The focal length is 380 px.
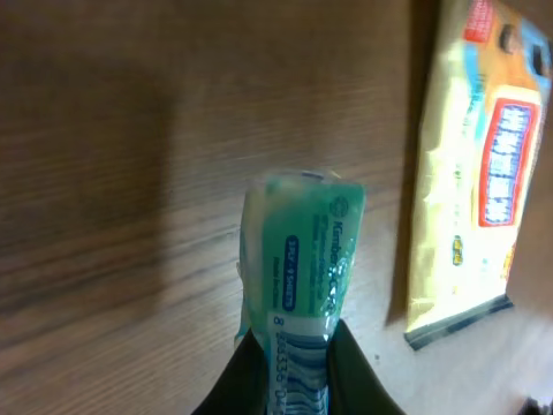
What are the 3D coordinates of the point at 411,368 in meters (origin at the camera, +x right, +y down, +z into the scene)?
(0.095, 0.113, 0.256)

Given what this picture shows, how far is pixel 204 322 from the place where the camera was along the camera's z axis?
0.158 m

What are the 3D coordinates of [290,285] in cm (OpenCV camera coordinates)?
(0.3, 1.6, 7.8)

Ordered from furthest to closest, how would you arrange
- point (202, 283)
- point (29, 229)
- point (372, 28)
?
point (372, 28), point (202, 283), point (29, 229)

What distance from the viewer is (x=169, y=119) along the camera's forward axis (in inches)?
5.57

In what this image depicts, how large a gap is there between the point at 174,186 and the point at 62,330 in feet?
0.200

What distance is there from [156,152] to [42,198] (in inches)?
1.53

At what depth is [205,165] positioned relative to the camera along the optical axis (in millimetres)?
151

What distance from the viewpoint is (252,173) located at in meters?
0.164

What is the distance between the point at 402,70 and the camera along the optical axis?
216 millimetres

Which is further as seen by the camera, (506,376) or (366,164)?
(506,376)

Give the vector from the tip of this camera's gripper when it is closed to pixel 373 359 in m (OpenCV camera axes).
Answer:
(0.055, 0.061, 0.134)

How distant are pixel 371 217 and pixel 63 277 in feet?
0.501

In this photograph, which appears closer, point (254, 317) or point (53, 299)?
point (254, 317)

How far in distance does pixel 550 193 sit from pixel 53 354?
45.6cm

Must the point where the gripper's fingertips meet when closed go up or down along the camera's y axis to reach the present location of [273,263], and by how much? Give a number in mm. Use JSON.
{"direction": "up", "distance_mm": 22}

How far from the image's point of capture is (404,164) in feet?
0.744

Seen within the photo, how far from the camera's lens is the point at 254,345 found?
78mm

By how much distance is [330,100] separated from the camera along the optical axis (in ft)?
0.609

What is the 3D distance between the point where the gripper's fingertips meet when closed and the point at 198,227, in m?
0.073

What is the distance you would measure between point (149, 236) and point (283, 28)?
106 mm

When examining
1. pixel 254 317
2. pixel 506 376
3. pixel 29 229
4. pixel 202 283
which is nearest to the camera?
pixel 254 317

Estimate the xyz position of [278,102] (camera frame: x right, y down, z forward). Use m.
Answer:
(0.001, -0.047, 0.168)

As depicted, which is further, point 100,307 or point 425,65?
point 425,65

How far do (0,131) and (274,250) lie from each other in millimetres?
92

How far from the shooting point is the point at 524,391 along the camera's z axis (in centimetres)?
40.0

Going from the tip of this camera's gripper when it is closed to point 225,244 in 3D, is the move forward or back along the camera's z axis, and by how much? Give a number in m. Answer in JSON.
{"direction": "forward", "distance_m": 0.065}
